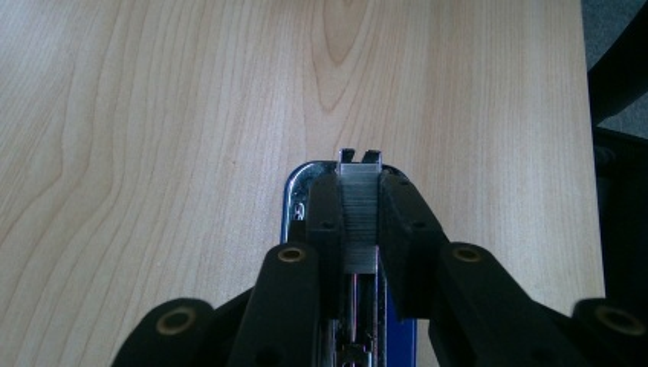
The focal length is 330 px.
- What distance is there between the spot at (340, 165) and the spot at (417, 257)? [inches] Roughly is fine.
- About 2 inches
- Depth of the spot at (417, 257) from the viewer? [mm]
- About 75 millimeters
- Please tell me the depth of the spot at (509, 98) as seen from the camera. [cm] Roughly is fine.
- About 17 centimeters
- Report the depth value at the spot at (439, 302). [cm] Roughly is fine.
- About 7 centimeters
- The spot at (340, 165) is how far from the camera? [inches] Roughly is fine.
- About 4 inches
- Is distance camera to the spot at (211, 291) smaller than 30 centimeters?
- Yes
